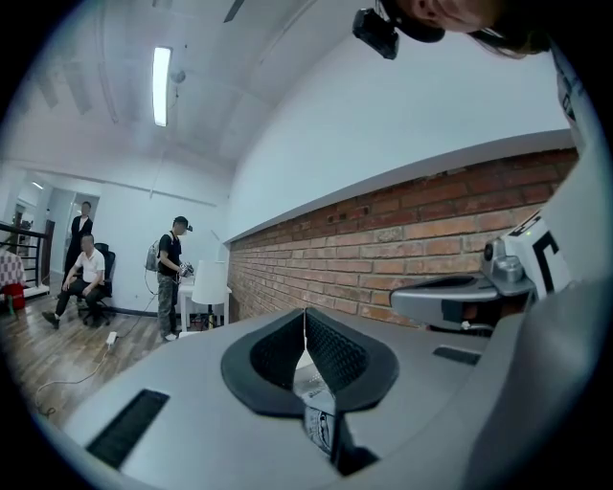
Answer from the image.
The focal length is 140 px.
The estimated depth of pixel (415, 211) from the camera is 17 inches.
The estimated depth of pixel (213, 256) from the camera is 93 inches.
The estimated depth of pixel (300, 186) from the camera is 29 inches.
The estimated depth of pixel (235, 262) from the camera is 82 inches.
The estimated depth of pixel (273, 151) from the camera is 45 inches.
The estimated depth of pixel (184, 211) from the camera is 82 inches.
